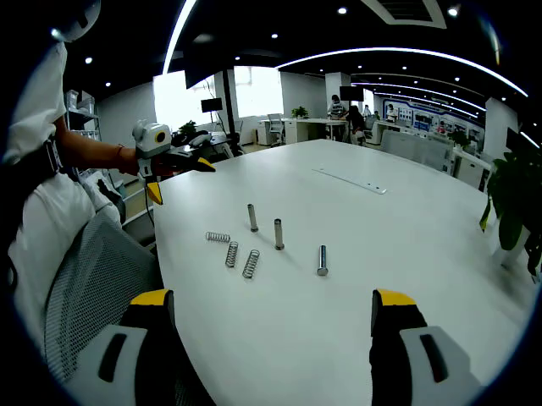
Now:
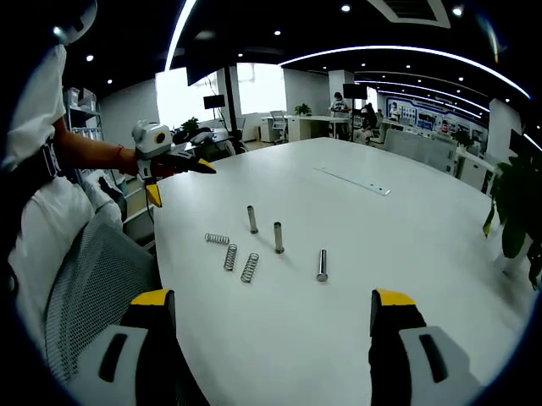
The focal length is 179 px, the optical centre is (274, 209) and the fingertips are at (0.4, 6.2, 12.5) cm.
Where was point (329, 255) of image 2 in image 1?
[328, 251]
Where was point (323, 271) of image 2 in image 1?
[323, 265]
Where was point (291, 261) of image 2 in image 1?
[292, 257]
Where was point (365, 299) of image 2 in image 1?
[365, 296]
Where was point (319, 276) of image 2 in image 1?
[319, 270]
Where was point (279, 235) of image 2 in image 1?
[280, 232]
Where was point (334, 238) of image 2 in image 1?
[333, 235]
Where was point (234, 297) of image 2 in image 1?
[234, 295]
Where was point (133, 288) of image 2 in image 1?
[133, 286]
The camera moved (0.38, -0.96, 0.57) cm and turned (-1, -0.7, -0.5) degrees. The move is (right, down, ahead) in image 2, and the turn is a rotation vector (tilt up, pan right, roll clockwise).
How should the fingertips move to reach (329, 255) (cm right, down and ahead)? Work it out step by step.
Same point in image 1: (328, 251)
Lens distortion: small
Without the rotation = (328, 251) rotated by (1, 0.7, 0.5) degrees = (330, 248)
Disparity in y = 248 - 255 = -7 px, too small to triangulate
Depth by eye: about 29.0 cm
Right of the camera: about 9.5 cm
Down from the camera: about 7.9 cm
From the fingertips = (right, down, depth) - fingertips = (9.5, 7.9, 29.0) - (0.4, 6.2, 12.5) = (9.1, 1.7, 16.5) cm
Would the fingertips close on that exact spot? no
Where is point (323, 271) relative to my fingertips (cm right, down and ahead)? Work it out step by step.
Same point in image 1: (323, 265)
Lens distortion: small
Without the rotation = (323, 265) rotated by (1, 0.7, 0.5) degrees = (325, 262)
Disparity in y = 262 - 271 = -9 px, too small to triangulate
Depth by eye: about 24.9 cm
Right of the camera: about 7.3 cm
Down from the camera: about 9.1 cm
From the fingertips = (right, down, depth) - fingertips = (7.3, 9.1, 24.9) - (0.4, 6.2, 12.5) = (6.9, 2.9, 12.4) cm
Would the fingertips close on that exact spot? no
